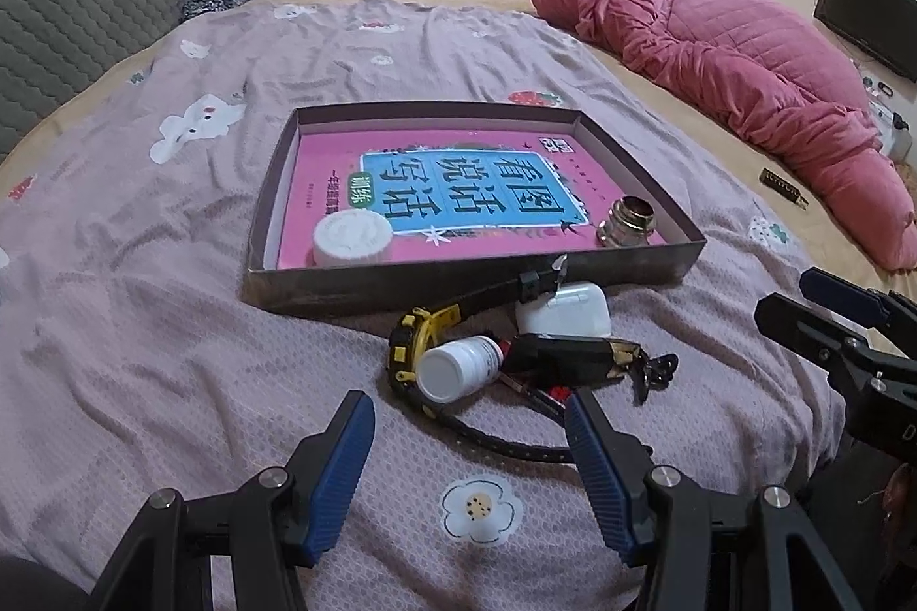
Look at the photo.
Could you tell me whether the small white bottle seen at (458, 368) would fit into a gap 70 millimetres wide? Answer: Yes
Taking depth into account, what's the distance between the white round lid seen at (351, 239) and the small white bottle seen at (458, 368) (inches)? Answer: 4.1 inches
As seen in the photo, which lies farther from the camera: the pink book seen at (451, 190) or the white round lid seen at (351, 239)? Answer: The pink book
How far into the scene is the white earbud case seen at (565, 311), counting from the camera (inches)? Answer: 9.0 inches
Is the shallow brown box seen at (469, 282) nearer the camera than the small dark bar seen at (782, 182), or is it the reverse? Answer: The shallow brown box
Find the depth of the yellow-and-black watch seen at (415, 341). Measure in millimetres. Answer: 187 millimetres
